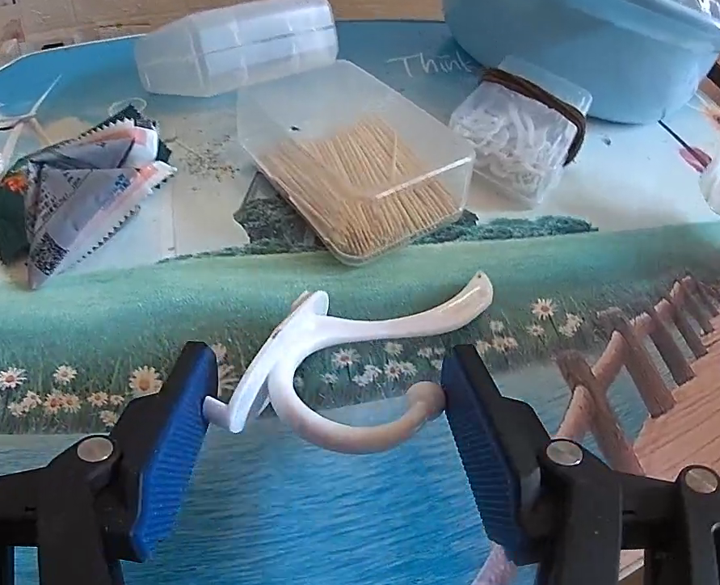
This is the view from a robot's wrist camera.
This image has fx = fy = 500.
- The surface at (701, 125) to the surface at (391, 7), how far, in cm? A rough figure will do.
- about 63 cm
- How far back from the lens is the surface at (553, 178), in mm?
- about 208 mm
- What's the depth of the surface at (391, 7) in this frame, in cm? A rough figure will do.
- about 76 cm
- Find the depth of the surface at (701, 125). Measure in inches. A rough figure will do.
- about 12 in
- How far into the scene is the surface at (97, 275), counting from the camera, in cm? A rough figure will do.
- about 16 cm
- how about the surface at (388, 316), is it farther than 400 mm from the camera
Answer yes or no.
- no
